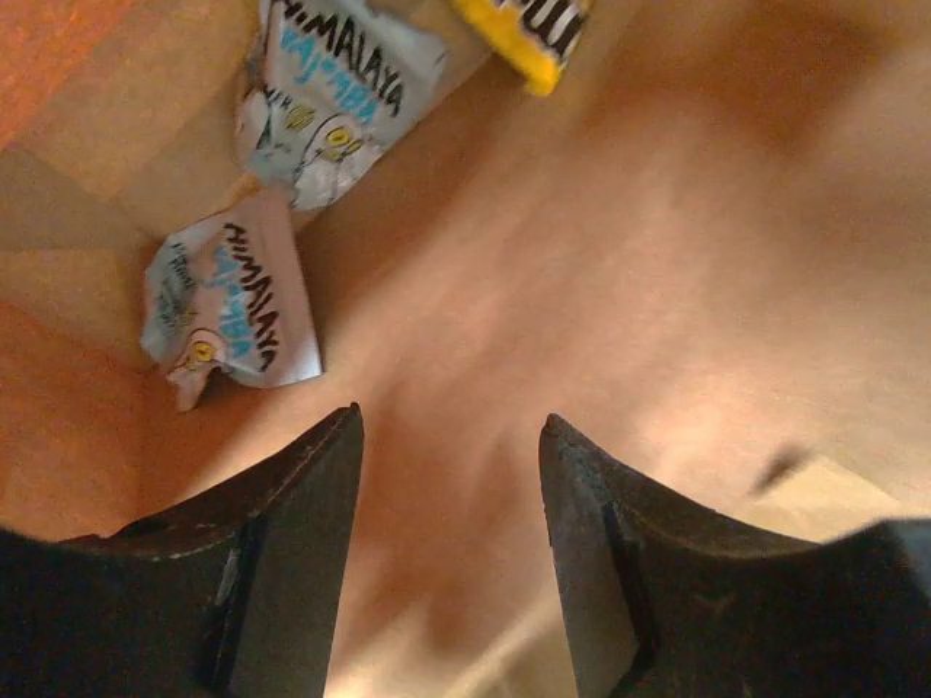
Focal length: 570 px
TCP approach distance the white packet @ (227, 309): 10 cm
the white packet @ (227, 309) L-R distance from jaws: left 10 cm
